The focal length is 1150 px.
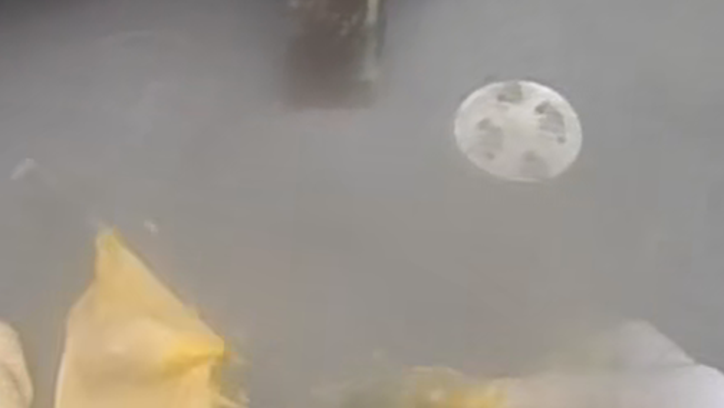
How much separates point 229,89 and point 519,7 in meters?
0.325

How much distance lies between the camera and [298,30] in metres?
1.110

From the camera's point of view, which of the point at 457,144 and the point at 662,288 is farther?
the point at 457,144

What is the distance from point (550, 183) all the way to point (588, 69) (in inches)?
6.09

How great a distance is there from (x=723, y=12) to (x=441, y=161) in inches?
14.32

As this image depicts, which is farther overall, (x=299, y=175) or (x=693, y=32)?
(x=693, y=32)

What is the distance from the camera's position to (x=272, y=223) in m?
1.083

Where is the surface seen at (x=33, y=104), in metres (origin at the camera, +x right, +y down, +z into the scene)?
(-0.339, -0.103, 1.175)

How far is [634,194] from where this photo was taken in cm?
109.4

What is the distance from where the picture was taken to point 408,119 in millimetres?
1154

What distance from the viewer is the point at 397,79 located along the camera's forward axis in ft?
3.865

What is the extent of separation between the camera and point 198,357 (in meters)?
0.342

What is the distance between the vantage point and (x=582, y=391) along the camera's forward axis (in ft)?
1.240

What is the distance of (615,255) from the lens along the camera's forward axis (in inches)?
41.21

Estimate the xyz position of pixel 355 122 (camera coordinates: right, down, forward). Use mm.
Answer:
(-7, -81, 1150)

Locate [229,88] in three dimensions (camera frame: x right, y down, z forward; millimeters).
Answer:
(-137, -119, 1181)

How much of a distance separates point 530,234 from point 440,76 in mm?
212

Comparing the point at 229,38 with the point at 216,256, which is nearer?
the point at 216,256

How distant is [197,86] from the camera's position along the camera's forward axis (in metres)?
1.186

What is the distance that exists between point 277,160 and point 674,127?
1.289 feet

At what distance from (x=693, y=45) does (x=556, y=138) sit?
19.3 centimetres
